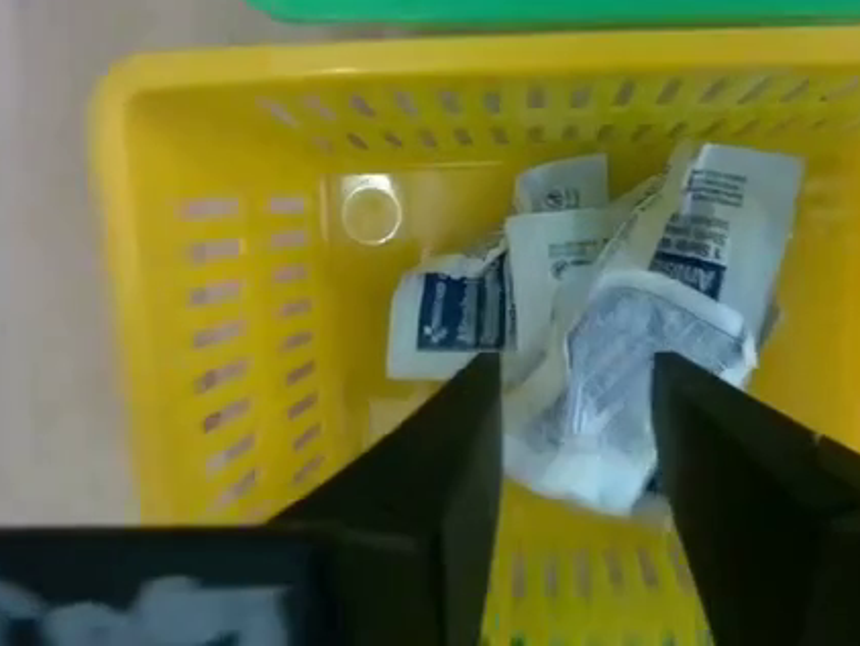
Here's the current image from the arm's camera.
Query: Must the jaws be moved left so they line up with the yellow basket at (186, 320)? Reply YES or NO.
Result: YES.
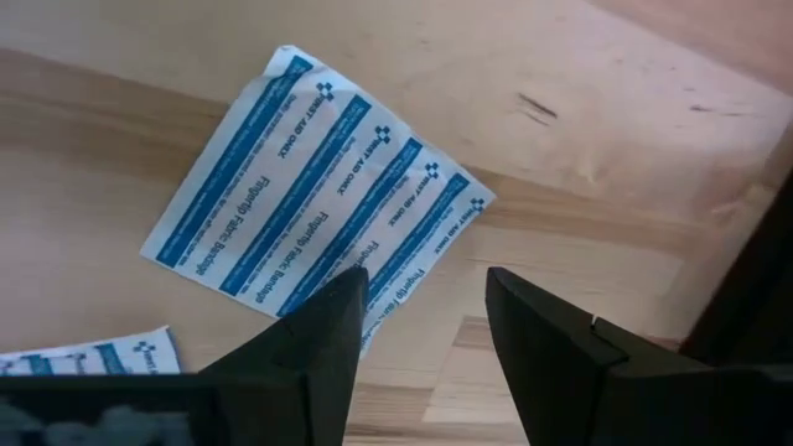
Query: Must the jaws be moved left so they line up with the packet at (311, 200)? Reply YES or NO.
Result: YES.
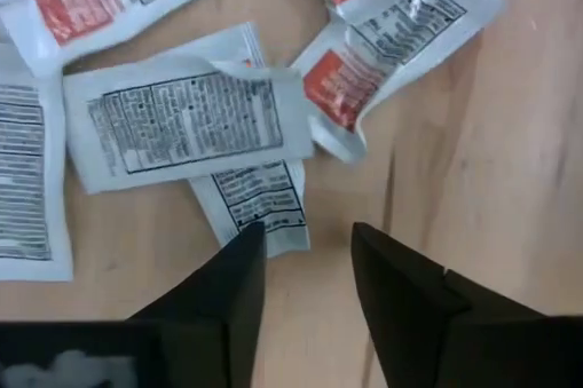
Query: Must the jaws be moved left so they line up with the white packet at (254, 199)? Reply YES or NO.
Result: YES.
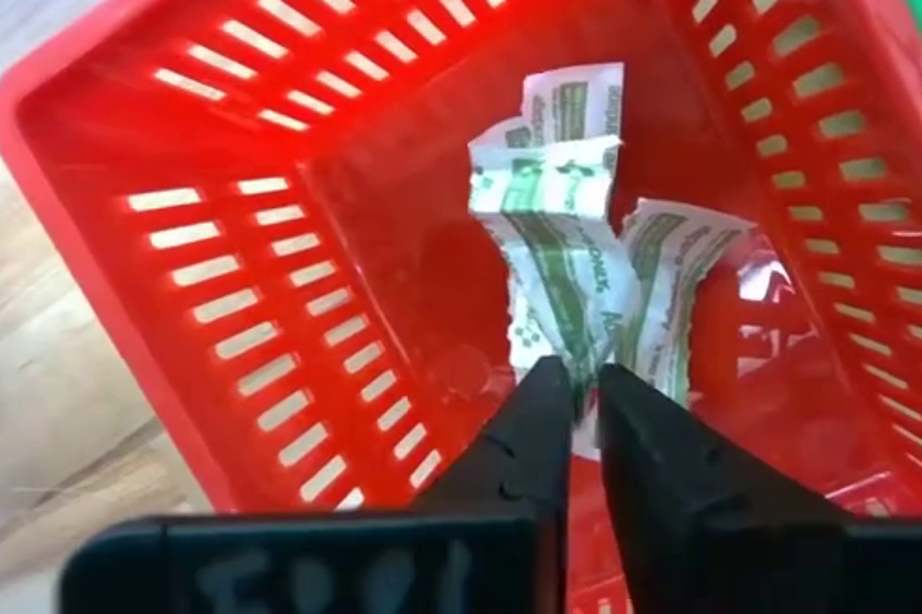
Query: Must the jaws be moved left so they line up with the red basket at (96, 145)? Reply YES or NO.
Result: YES.
